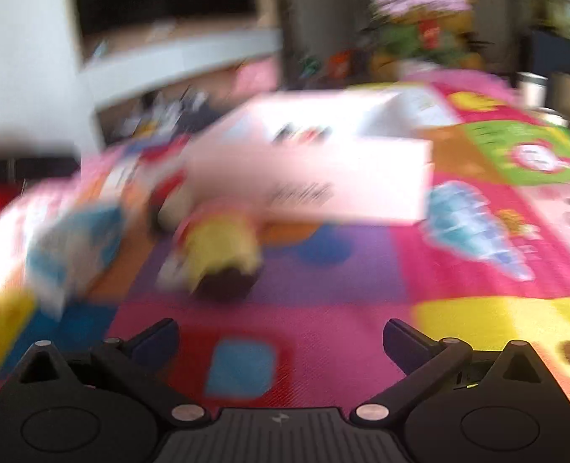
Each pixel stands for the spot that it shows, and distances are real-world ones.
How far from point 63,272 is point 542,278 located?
0.372m

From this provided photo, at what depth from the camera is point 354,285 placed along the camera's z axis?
0.199 meters

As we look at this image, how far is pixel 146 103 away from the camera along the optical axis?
1.653m

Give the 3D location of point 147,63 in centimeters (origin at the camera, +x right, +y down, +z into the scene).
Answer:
(-67.5, -84.1, 128.2)

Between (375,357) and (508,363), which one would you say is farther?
(375,357)

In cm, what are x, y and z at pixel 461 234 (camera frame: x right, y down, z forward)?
(14.6, 0.1, 23.0)

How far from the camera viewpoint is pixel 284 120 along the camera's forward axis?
1.347 ft

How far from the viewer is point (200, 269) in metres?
0.179

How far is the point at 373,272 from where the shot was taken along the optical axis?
207 mm

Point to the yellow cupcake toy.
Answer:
(218,252)

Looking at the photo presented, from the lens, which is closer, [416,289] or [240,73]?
[416,289]

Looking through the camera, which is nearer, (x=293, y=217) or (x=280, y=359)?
(x=280, y=359)

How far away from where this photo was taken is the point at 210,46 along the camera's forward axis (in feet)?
5.339

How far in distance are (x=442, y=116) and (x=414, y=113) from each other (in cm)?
5.4

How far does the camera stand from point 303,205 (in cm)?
26.1

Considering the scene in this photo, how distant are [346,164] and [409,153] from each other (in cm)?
5.0

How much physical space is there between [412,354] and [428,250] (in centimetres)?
14.0

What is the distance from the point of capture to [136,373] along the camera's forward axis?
67 millimetres
